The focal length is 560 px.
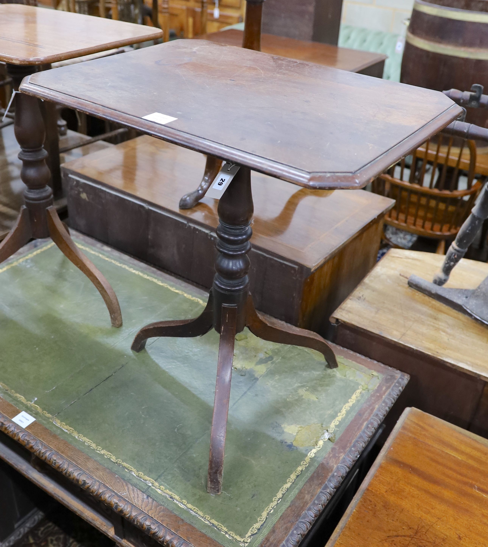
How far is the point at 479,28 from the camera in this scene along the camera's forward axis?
96.0 inches

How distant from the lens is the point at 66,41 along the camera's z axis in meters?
1.45

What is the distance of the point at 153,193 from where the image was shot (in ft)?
6.32

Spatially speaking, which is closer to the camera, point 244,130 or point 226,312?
point 244,130

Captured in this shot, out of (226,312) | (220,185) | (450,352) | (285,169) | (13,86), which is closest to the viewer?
(285,169)

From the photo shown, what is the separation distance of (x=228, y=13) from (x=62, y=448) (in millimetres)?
4393

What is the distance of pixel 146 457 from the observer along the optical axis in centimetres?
127

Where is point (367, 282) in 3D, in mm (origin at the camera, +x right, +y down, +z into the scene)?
(397, 28, 1803)

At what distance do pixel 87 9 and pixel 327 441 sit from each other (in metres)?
3.74

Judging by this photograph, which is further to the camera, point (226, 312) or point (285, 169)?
point (226, 312)

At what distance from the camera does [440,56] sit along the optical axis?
101 inches

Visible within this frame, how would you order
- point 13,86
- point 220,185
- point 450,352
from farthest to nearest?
point 13,86 > point 450,352 > point 220,185

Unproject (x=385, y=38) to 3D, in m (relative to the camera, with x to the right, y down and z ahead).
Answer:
(1.10, -1.83, 4.36)

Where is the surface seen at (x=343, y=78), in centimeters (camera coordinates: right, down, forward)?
(24, -46, 133)

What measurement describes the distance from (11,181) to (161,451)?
5.16 ft

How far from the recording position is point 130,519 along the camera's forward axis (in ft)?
3.80

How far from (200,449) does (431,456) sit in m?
0.55

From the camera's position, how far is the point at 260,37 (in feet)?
6.04

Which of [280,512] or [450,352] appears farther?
[450,352]

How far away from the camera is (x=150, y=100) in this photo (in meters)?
1.12

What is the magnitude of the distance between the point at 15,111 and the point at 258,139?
34.2 inches

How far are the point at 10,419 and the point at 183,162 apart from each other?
1.18m

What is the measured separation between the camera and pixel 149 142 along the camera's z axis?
232 cm
